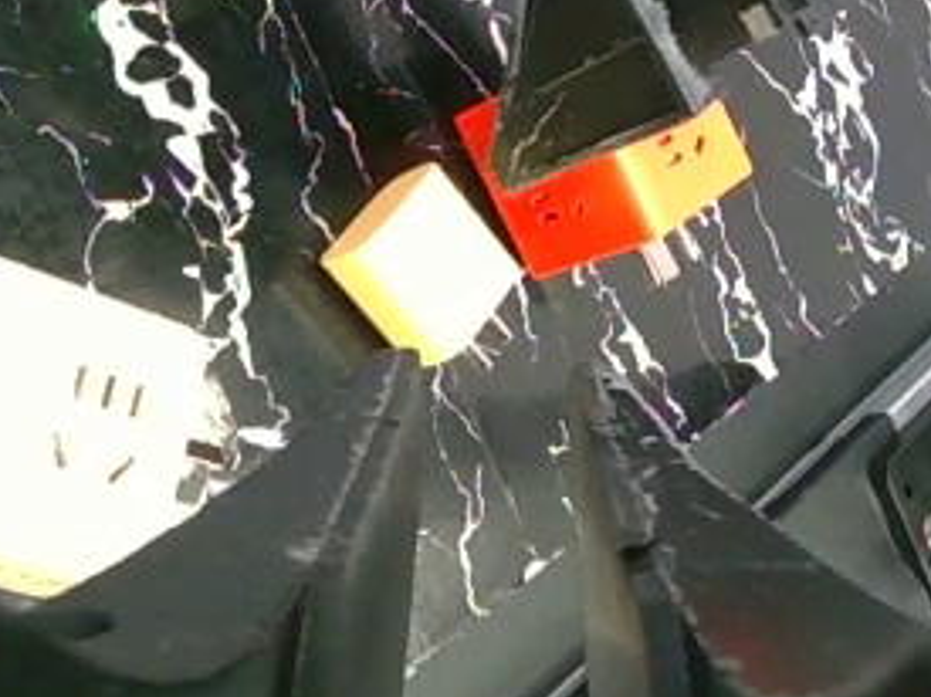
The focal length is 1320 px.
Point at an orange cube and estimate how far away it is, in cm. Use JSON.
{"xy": [611, 208], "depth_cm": 39.6}
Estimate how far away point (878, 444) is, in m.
0.531
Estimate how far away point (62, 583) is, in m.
0.266
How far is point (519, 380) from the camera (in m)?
0.418
